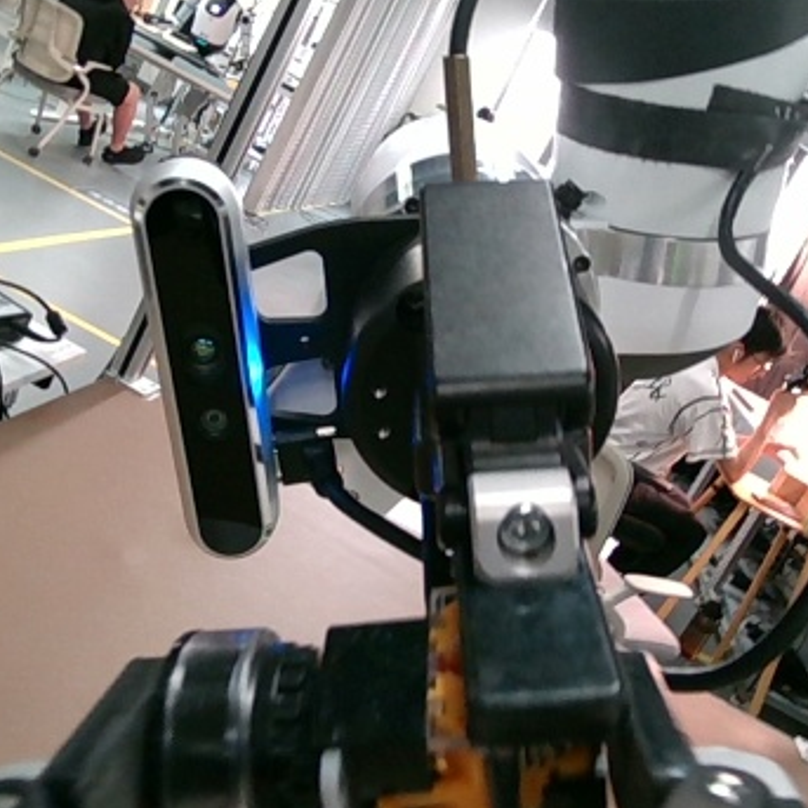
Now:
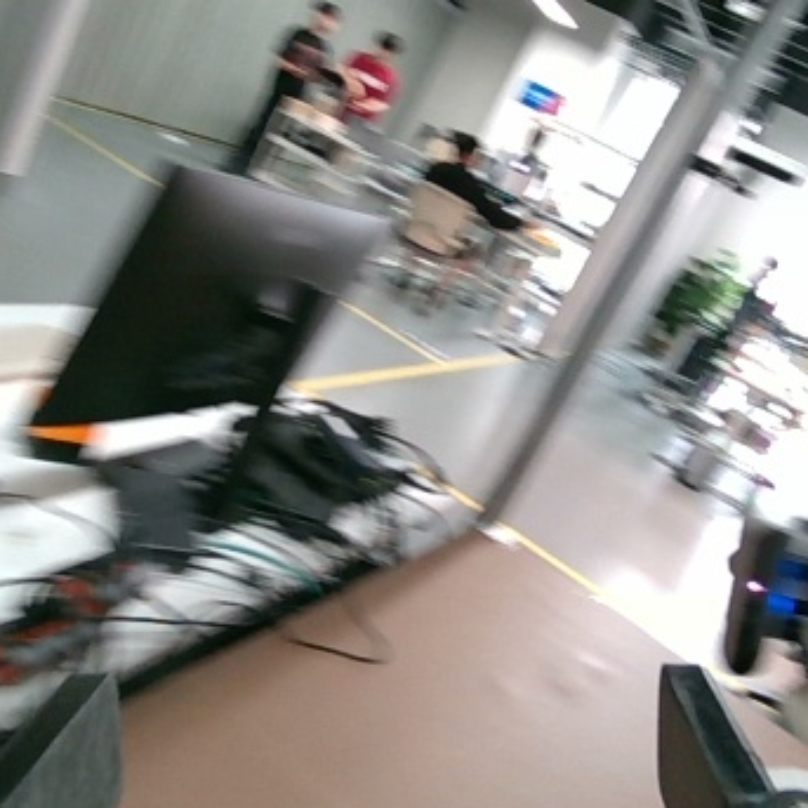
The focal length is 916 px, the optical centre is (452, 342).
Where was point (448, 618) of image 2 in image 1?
[53, 483]
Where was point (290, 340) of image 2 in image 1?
out of view
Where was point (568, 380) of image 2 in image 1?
hidden
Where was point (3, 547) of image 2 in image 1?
out of view
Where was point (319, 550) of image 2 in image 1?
out of view
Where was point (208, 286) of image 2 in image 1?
out of view
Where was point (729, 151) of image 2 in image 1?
out of view
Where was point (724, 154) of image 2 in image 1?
out of view
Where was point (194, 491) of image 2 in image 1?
out of view
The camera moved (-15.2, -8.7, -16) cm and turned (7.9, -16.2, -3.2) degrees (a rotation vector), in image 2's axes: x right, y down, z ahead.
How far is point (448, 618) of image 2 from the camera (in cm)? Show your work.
Same point in image 1: (53, 483)
Lens distortion: small
Corrected for the turn = (53, 483) rotated by (-7.9, 16.2, 3.2) degrees = (317, 585)
Shift in x = 317 - 448 = -131 px
Pixels from centre = 317 - 452 = -135 px
Depth = (focal length * move right - pixels from centre * move ahead) / shift = (916 * (-15.2) - (-135) * (-16)) / (-131) = (-13923.2 - 2160) / (-131) = -16083.2 / (-131) = 122.8 cm
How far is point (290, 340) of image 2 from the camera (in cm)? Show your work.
Same point in image 1: out of view, so can't triangulate
Depth ≈ 110.7 cm
